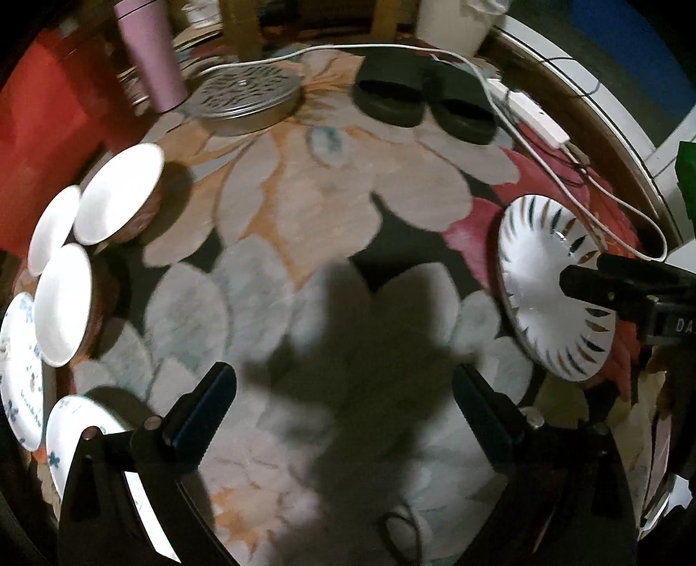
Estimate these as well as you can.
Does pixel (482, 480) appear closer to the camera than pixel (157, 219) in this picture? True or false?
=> True
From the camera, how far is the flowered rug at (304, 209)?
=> About 224 millimetres
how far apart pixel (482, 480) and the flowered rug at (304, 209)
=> About 283 millimetres
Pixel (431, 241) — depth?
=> About 226 millimetres
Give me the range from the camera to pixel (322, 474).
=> About 161 millimetres
